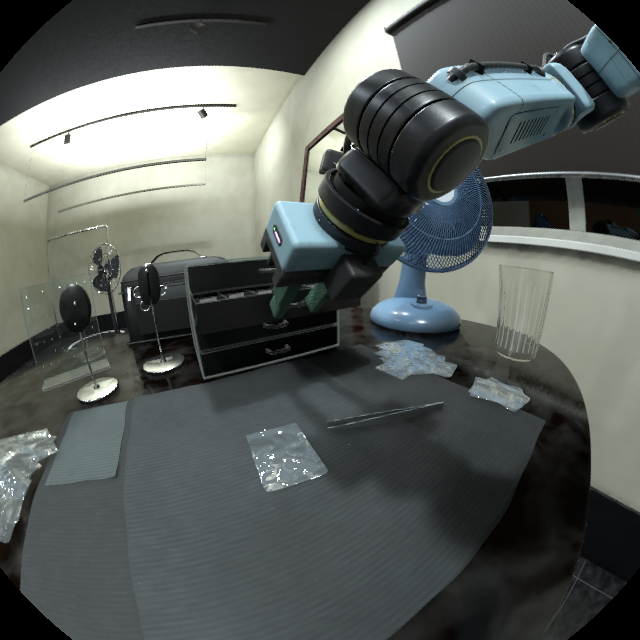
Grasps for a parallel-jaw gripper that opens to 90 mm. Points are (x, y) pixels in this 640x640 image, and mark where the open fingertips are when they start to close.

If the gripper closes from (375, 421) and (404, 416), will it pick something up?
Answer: No

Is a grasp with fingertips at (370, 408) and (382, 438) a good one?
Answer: Yes

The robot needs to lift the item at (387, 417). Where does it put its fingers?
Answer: [[376, 405], [399, 436]]

